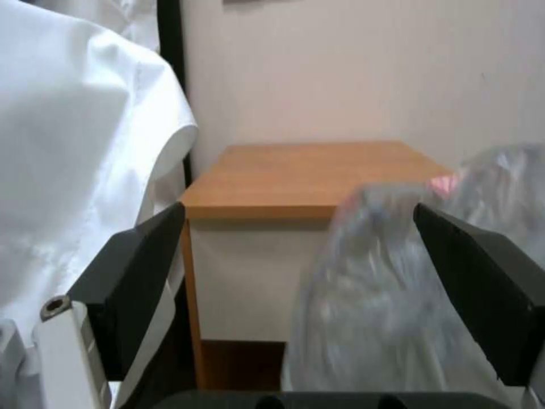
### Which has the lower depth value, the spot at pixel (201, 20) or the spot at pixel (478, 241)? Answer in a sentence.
The spot at pixel (478, 241) is closer.

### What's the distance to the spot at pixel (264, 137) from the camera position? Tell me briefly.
Close to 64.7 centimeters.

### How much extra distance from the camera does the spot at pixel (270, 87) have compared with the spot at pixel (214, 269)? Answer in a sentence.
The spot at pixel (270, 87) is farther by 25.2 centimeters.

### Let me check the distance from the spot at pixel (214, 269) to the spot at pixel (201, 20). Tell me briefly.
Roughly 43.6 centimeters.

